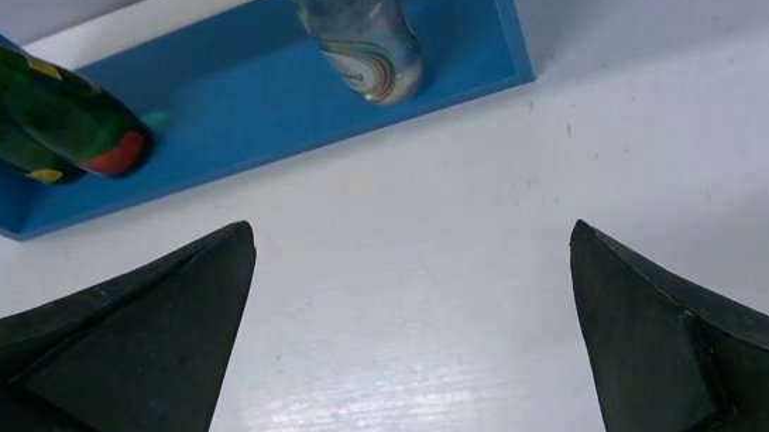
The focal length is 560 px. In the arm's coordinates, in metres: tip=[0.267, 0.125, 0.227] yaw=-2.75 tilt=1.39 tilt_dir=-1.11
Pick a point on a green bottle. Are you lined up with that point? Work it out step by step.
Green bottle: at (68, 115)
Spot straight below the gripper: (547, 368)
Error right in the picture ≈ -0.346 m
Error up in the picture ≈ 0.194 m
Picture right, in the arm's axes = (cos(yaw), sin(yaw)) = (cos(-2.75), sin(-2.75)) = (-0.924, -0.382)
Picture up, in the arm's axes = (-sin(yaw), cos(yaw)) = (0.382, -0.924)
Move = error right × picture right + error up × picture up = -0.346 × (-0.924, -0.382) + 0.194 × (0.382, -0.924) = (0.394, -0.047) m
New position = tip + move = (0.267, 0.125) + (0.394, -0.047) = (0.661, 0.078) m
Length of the move = √(0.394² + (-0.047)²) = 0.397 m
Lined up (within 0.02 m)? 0.397 ≥ 0.02, so no
